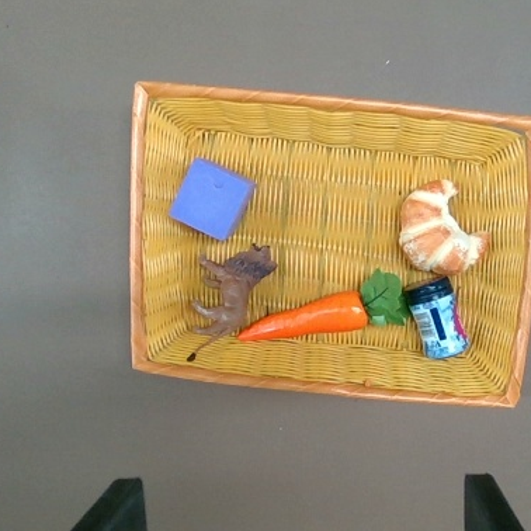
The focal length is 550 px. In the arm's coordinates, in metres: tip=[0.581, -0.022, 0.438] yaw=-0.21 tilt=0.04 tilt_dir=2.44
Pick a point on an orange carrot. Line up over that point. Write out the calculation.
Orange carrot: pixel (337, 312)
Spot straight below the gripper: (344, 306)
Error right in the picture ~ -0.007 m
Error up in the picture ~ -0.007 m
Picture right, in the arm's axes = (cos(yaw), sin(yaw)) = (cos(-0.21), sin(-0.21)) = (0.978, -0.208)
Picture up, in the arm's axes = (-sin(yaw), cos(yaw)) = (0.208, 0.978)
Move = error right * picture right + error up * picture up = -0.007 * (0.978, -0.208) + (-0.007) * (0.208, 0.978) = (-0.008, -0.005) m
Target = tip + move = (0.581, -0.022) + (-0.008, -0.005) = (0.573, -0.027) m
Distance to move = sqrt((-0.008)**2 + (-0.005)**2) = 0.009 m
Lined up before moving (within 0.02 m)? 0.009 < 0.02, so yes
